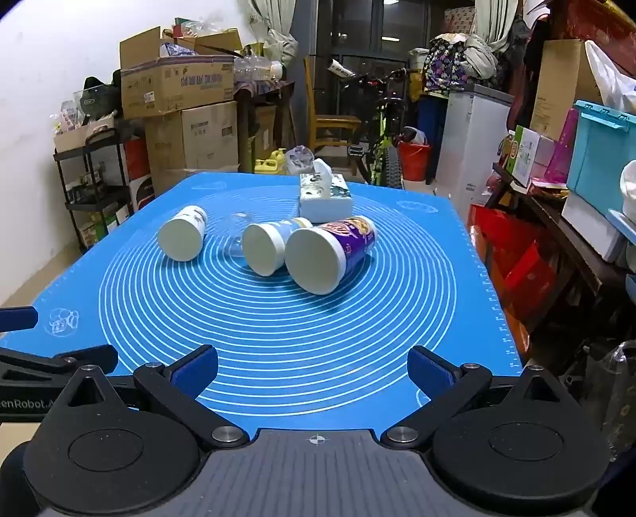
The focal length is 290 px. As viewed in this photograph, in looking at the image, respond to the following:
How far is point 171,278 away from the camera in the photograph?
37.9 centimetres

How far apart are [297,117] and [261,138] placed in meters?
0.677

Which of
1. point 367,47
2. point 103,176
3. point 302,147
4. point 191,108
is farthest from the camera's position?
point 367,47

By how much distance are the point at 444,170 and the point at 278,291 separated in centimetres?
173.3

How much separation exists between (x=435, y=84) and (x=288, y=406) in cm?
220.7

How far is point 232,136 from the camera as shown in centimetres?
129.1

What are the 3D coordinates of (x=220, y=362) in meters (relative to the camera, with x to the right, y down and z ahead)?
(-0.094, 0.081, 0.277)

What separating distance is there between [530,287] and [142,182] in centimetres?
158.6

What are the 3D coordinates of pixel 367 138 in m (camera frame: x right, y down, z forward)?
(0.313, -0.847, 1.617)

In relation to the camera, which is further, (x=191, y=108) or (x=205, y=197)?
(x=191, y=108)

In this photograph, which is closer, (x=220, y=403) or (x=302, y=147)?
(x=220, y=403)

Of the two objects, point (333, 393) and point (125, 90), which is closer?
point (333, 393)

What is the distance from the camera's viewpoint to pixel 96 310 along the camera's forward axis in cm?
31.8

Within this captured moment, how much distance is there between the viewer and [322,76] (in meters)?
2.337

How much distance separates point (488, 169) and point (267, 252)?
1423mm

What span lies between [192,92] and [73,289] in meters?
0.982

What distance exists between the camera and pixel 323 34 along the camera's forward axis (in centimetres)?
206.0

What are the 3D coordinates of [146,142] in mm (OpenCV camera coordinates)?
(-742, -609, 1052)

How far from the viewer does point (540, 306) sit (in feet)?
2.085

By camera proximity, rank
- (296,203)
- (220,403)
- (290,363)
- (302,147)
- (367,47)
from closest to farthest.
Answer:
(220,403) → (290,363) → (296,203) → (302,147) → (367,47)

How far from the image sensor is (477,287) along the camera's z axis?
0.389 metres

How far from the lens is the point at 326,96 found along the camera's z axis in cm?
261.7

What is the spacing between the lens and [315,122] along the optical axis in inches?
77.77
